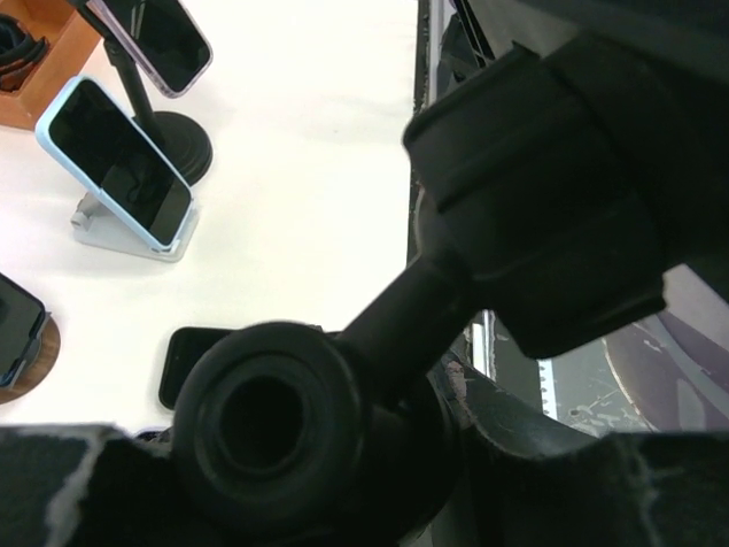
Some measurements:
I need to know which is nearer the camera, the spot at pixel (565, 179) or the spot at pixel (17, 176). Answer: The spot at pixel (565, 179).
I'd like the distance from the camera to the spot at pixel (226, 511). Roughly is fine. Answer: 6 cm.
Straight-line distance, the spot at pixel (165, 344) to the spot at pixel (615, 232)? Roughly is fine. Answer: 45 cm.
